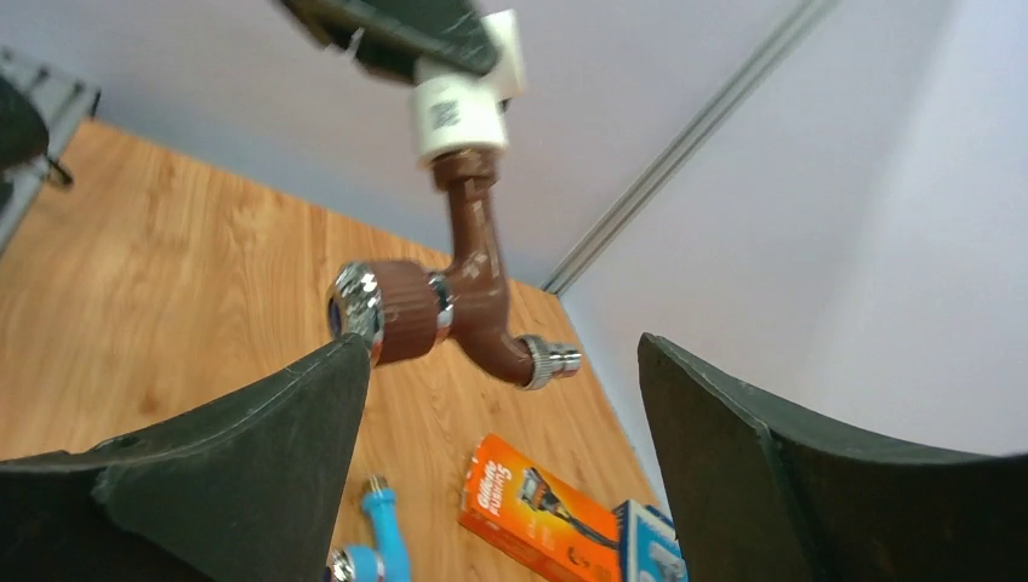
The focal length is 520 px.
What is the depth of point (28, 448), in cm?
31.4
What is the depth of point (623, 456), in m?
0.715
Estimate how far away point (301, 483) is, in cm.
10.4
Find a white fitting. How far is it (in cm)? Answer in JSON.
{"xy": [458, 97], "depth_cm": 19.8}
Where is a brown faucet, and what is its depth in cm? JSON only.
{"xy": [409, 306], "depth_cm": 17.8}
